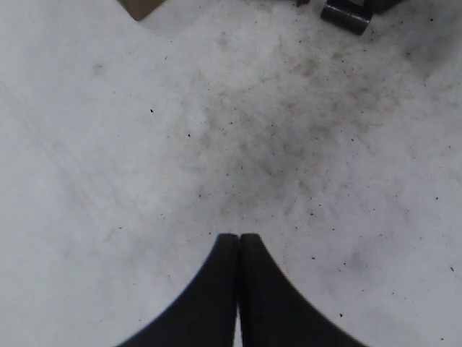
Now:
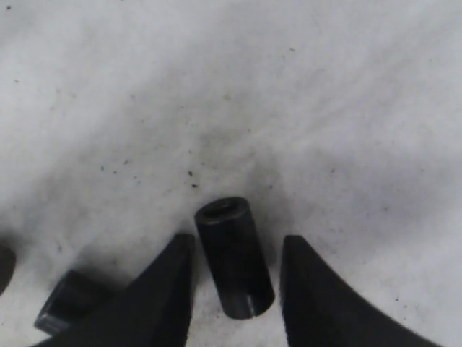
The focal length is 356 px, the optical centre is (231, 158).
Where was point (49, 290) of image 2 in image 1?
[320, 12]
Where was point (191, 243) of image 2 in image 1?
on the gripper
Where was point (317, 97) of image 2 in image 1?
out of view
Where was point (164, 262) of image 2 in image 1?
on the gripper
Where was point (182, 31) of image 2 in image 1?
out of view
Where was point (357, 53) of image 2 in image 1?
out of view
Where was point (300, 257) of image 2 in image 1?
on the gripper
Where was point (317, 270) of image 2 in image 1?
on the gripper
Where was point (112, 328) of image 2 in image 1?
on the gripper
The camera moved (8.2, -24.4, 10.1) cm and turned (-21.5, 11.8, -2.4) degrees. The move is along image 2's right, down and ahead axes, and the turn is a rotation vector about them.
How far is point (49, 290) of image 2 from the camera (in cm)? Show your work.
Match in image 1: (320, 12)
Lens distortion: small
With the camera's turn undone = (320, 12) rotated by (21.5, -11.8, 2.4) degrees = (268, -169)
Shift in y = -169 - 290 = -459 px
Pixels from centre = -169 - 158 = -327 px
Depth = (focal length * move down - pixels from centre * move ahead) / shift = (356 * (-24.4) - (-327) * 10.1) / (-459) = (-8686.4 - (-3302.7)) / (-459) = -5383.7 / (-459) = 11.7 cm
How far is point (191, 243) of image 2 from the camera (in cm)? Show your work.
Match in image 1: it moves with the camera, so can't triangulate
Depth by eye ≈ 11.0 cm
